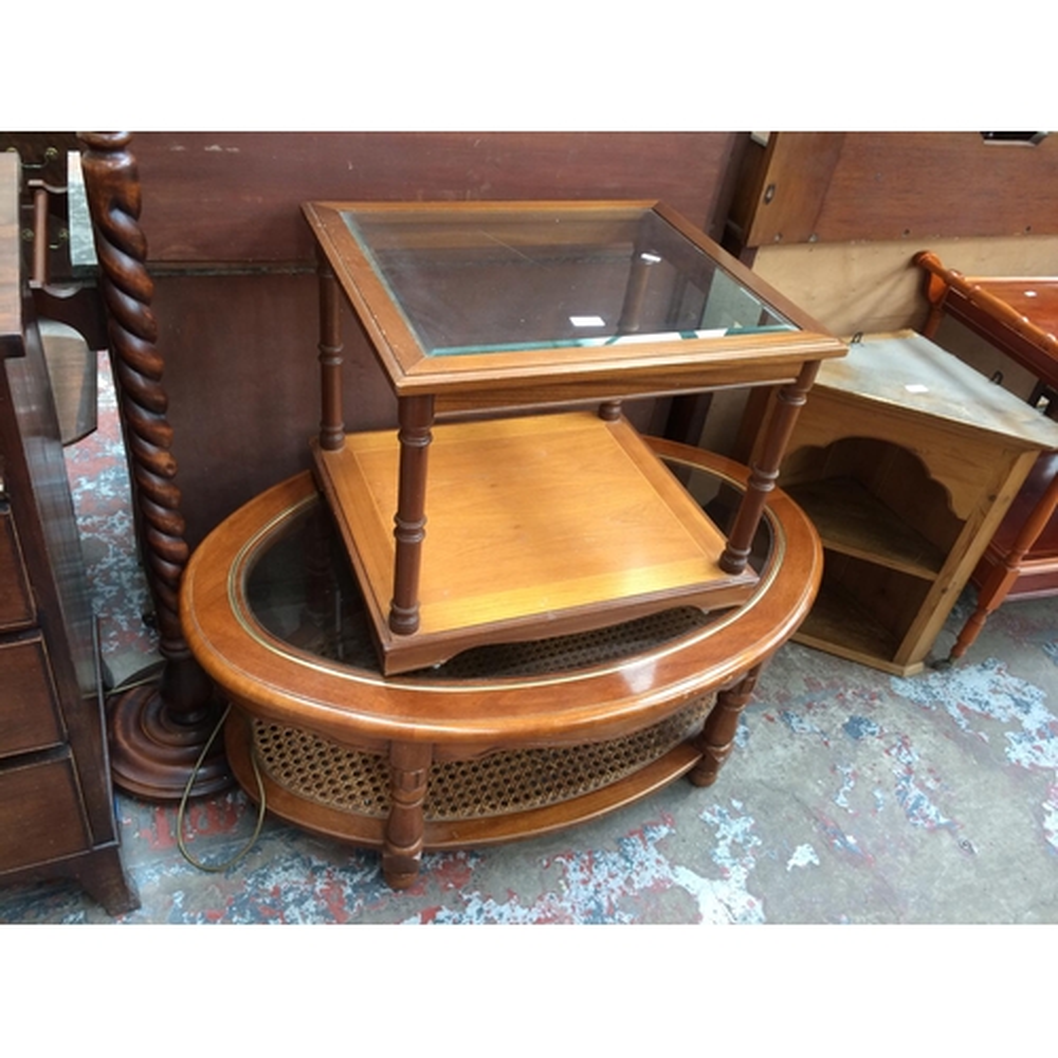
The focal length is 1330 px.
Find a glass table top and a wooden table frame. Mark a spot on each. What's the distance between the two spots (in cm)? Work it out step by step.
Glass table top: at (553, 280), depth ≈ 180.5 cm
Wooden table frame: at (485, 705), depth ≈ 176.1 cm
Gap across the image ≈ 57.8 cm
Depth gap = 180.5 - 176.1 = 4.4 cm
Distance = √(gap across the image² + depth gap²) = √(57.8² + 4.4²) = 58.0 cm
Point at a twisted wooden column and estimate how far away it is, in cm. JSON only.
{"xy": [142, 400], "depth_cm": 173.4}
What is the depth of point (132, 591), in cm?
238.9
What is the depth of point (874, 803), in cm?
222.4
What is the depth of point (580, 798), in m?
2.053
